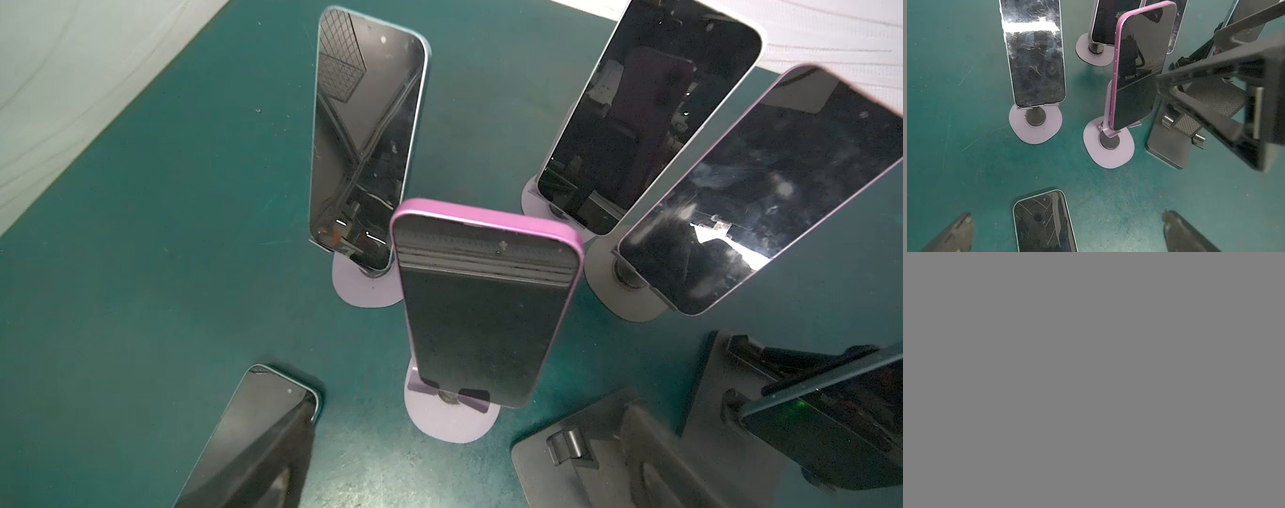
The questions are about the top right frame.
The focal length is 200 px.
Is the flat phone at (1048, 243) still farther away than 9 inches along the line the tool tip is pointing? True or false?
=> false
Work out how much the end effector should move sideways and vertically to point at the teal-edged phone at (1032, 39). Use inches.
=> left: 1.6 inches / up: 1.9 inches
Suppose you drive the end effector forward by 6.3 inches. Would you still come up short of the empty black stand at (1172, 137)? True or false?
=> true
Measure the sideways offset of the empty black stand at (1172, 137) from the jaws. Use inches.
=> right: 7.3 inches
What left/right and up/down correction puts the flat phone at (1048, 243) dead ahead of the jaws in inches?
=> left: 0.9 inches / down: 6.7 inches
